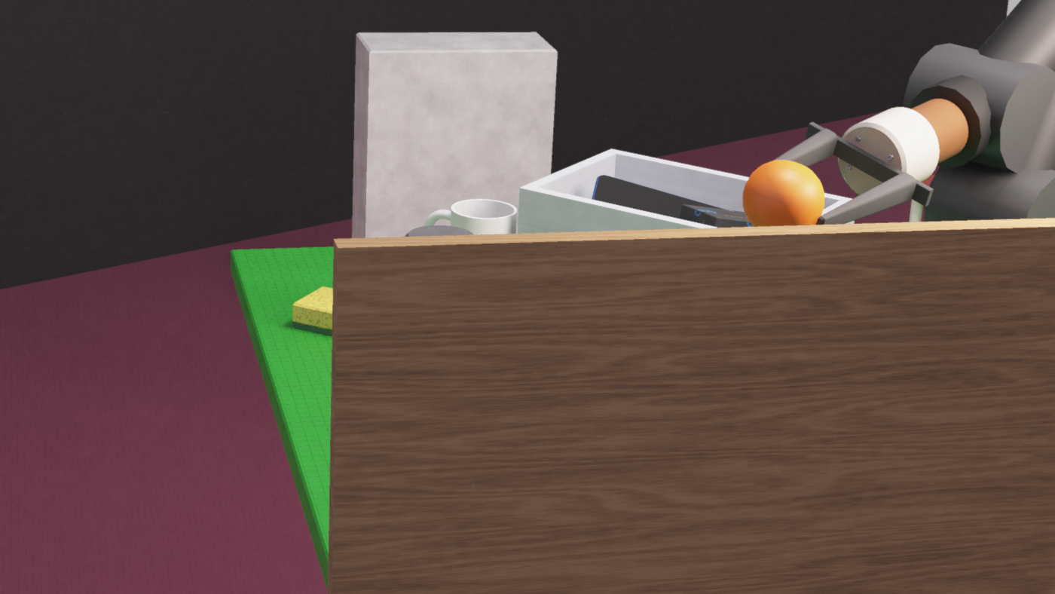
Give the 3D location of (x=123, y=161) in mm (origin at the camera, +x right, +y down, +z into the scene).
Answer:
(-998, -334, 4880)

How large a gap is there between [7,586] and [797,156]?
215.2cm

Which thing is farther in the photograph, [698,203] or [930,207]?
[698,203]

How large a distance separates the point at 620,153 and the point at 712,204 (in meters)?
0.126

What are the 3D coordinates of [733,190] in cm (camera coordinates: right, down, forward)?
(22.6, -11.7, 217.2)

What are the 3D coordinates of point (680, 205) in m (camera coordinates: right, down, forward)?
(0.165, -0.099, 2.135)

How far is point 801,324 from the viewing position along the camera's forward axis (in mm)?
1470

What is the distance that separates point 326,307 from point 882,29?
5011mm

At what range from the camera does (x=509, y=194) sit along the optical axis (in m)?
3.918

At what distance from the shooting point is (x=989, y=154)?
177.3 cm

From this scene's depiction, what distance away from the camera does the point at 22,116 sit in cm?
466.1

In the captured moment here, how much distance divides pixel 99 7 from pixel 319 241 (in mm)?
877

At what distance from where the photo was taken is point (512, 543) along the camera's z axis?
147.6cm

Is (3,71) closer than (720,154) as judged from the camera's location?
Yes

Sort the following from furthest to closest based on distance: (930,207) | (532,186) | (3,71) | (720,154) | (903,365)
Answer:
(720,154) > (3,71) > (532,186) > (930,207) > (903,365)

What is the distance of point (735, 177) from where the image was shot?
217.0 centimetres

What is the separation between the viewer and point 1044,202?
1768 millimetres

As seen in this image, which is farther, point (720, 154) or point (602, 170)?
point (720, 154)

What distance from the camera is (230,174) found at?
5.104m

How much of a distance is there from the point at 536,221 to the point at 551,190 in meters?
0.050

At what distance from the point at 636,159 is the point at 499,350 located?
33.17 inches

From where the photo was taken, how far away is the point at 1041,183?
5.794 feet

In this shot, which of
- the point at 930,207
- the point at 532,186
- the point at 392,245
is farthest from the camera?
the point at 532,186
